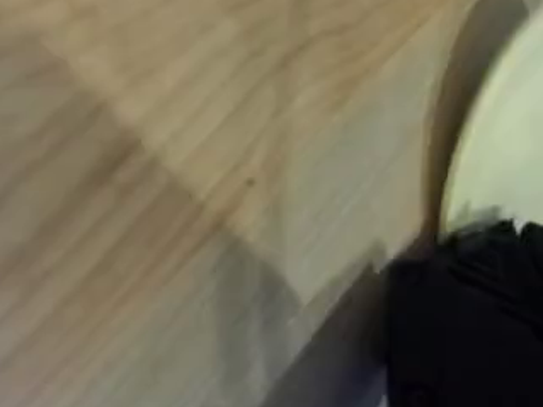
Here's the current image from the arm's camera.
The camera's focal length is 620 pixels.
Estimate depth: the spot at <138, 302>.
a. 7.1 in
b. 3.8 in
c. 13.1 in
b. 3.8 in

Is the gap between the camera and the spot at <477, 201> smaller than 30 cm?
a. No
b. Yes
b. Yes

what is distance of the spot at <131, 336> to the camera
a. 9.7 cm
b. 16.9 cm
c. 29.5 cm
a. 9.7 cm

